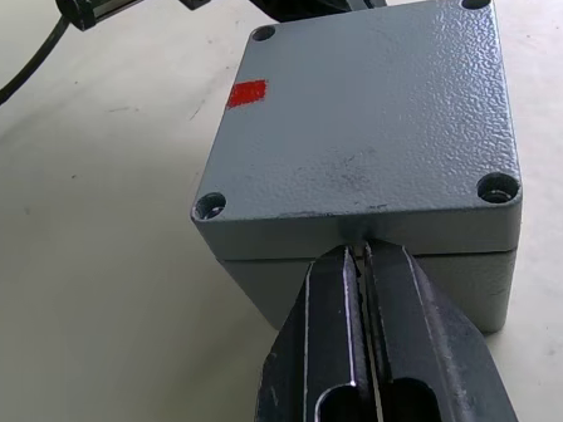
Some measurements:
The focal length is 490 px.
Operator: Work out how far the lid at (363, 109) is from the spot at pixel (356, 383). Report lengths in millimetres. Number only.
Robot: 67
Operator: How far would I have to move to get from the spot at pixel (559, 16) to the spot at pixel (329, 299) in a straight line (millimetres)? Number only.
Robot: 190
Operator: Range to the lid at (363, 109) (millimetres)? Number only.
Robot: 112
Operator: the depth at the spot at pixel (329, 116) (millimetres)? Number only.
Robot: 114
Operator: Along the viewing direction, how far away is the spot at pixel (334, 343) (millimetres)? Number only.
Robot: 72
